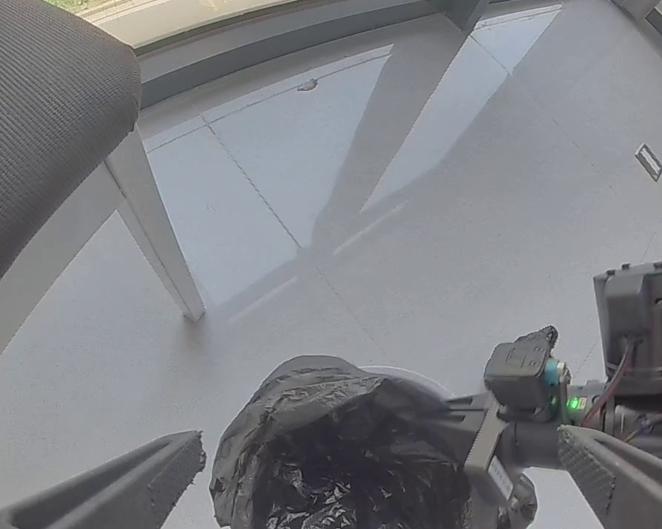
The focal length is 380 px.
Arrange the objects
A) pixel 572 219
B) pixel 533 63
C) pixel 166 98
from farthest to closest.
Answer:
pixel 533 63
pixel 572 219
pixel 166 98

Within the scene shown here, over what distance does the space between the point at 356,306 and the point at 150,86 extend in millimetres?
526

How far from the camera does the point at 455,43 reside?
91.7 cm

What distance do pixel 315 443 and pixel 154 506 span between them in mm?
267

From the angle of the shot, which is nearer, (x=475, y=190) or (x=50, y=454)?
(x=50, y=454)

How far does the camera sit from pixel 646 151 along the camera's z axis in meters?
0.992

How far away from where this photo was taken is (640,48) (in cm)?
133.9

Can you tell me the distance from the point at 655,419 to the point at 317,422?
0.244m

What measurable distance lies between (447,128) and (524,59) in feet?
1.631

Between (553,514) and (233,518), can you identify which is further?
(553,514)

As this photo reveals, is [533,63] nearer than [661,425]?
No

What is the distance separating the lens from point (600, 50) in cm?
117.5

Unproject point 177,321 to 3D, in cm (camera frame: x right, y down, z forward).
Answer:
(-22.5, 8.3, 54.3)

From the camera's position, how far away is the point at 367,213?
2.208 feet

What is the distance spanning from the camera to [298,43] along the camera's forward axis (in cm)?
74.7

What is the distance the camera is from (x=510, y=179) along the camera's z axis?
78.2 cm

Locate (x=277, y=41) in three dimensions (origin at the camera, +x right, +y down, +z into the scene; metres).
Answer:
(-0.116, -0.451, 0.710)

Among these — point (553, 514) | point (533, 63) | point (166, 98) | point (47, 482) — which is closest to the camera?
point (47, 482)

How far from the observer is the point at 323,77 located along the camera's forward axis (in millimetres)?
764

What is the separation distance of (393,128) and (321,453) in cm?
63.8

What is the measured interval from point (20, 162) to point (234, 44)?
2.164 ft

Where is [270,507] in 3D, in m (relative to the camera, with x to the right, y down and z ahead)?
(-0.054, 0.205, 0.293)

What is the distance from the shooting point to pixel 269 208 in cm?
63.6
